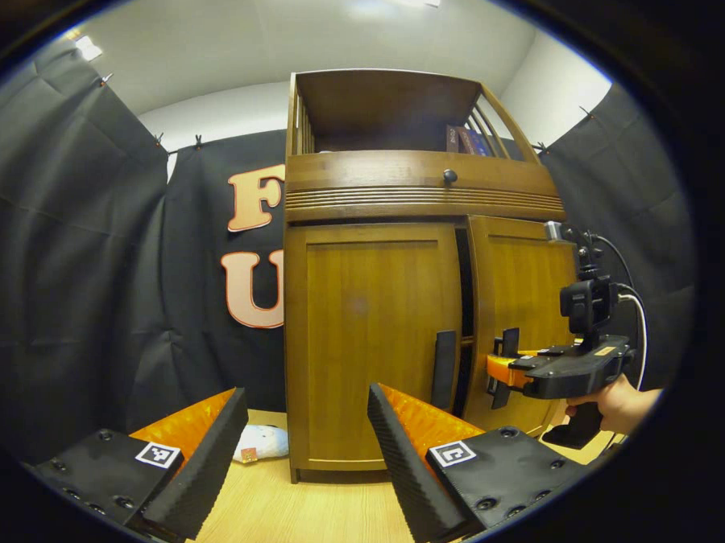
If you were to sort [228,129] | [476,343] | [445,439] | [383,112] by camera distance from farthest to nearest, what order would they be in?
[228,129] > [383,112] > [476,343] > [445,439]

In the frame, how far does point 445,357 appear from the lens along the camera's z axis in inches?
13.98

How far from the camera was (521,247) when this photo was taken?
0.418 meters

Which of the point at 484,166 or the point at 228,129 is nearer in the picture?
the point at 484,166

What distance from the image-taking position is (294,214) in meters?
0.400

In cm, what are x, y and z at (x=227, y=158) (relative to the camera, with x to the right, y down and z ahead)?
(-58.5, -60.3, 95.2)

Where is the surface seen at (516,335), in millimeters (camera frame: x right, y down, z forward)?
(225, 98, 310)

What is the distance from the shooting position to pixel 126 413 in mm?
446

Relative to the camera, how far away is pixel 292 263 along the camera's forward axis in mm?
393

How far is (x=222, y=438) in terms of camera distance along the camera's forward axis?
3.19 inches

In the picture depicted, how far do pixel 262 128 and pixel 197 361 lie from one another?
1.269 meters

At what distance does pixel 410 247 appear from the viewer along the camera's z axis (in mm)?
408

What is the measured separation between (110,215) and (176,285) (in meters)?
0.416

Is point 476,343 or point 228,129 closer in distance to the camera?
point 476,343

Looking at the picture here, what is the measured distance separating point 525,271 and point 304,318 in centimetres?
40.4

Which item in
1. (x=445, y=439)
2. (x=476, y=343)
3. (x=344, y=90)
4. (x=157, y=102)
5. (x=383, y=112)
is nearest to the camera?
(x=445, y=439)

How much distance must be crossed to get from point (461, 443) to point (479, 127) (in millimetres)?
947

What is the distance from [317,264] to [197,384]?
871 millimetres

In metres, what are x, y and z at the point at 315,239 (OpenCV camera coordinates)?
(-0.074, -0.058, 0.400)

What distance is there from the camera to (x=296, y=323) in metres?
0.380

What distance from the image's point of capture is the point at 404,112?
2.506 ft

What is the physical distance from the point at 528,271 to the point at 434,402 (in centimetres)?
30.4

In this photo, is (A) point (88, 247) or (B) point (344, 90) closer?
(A) point (88, 247)
